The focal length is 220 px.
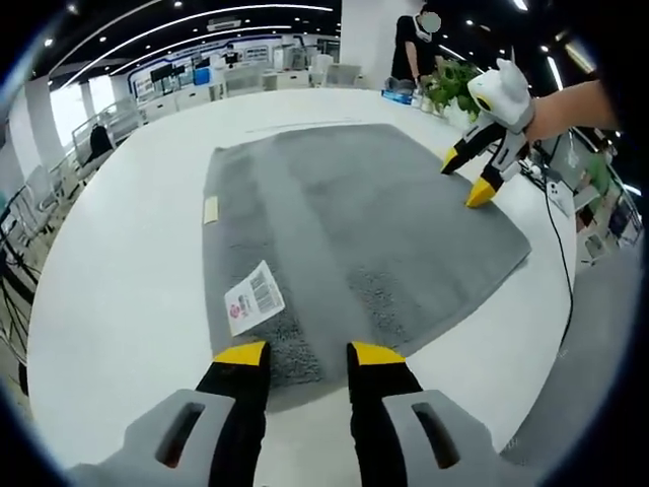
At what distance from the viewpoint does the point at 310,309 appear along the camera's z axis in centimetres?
13.5

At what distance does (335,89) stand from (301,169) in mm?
898

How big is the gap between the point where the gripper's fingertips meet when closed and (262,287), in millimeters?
45

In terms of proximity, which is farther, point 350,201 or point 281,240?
point 350,201

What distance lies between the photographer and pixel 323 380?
0.353 ft

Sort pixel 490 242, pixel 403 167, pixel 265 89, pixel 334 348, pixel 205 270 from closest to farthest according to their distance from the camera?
1. pixel 334 348
2. pixel 205 270
3. pixel 490 242
4. pixel 403 167
5. pixel 265 89

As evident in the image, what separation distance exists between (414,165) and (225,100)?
82.7 cm

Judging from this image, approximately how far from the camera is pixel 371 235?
0.590ft

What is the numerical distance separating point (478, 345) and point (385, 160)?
0.810 feet

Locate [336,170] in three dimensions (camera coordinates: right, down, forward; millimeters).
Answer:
(21, -88, 238)

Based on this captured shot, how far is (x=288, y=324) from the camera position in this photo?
0.128 metres

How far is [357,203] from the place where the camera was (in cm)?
20.3

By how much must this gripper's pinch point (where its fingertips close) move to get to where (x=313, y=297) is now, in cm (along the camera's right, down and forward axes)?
(0.0, -1.7, 1.7)

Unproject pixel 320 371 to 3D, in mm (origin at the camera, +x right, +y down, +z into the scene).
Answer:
(2, 72, 109)

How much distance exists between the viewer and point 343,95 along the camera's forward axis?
0.711m

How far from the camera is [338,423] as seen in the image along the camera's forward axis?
0.093 meters

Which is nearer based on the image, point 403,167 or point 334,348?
point 334,348

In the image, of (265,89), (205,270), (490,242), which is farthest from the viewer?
(265,89)

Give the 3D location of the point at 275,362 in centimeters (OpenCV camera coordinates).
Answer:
(-2.5, 6.7, 11.1)

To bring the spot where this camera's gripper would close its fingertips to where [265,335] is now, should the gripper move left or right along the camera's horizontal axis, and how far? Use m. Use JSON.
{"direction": "left", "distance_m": 0.030}

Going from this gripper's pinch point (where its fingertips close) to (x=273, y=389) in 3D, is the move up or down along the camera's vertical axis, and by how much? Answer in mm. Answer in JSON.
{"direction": "down", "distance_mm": 33}

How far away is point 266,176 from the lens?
22.5cm

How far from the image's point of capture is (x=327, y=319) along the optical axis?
131 mm

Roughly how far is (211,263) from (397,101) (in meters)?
1.003

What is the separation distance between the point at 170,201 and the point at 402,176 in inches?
11.49

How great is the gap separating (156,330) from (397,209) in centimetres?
23.9

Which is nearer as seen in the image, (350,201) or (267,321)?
(267,321)
